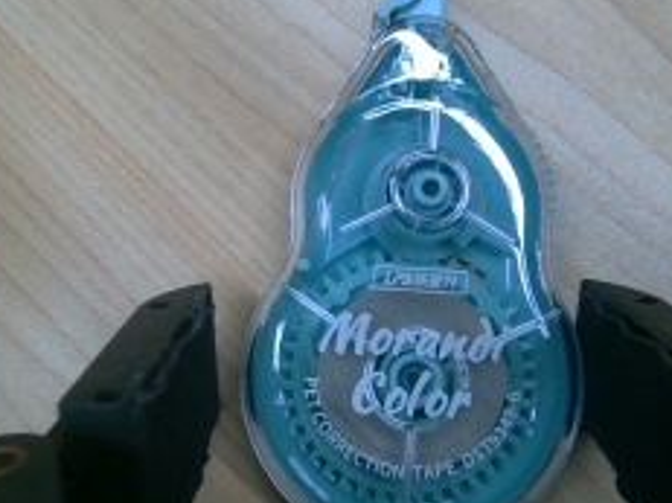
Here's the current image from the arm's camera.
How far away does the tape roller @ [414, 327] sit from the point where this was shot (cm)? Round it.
8

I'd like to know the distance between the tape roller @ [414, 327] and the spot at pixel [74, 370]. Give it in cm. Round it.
6

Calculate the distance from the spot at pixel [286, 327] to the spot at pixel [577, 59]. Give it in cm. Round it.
7

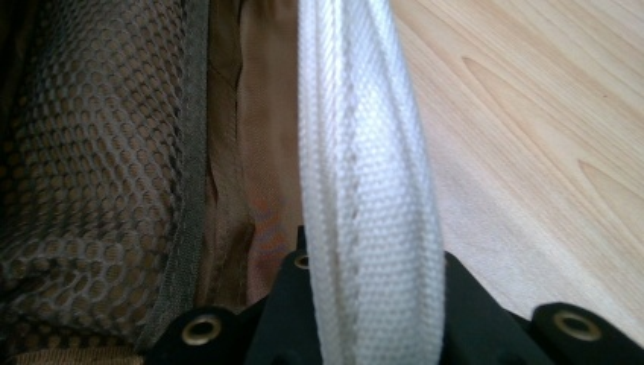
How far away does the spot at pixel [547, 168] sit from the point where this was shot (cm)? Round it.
15

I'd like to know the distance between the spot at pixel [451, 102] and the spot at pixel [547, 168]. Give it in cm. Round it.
5

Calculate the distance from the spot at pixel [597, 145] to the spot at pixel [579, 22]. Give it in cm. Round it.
7

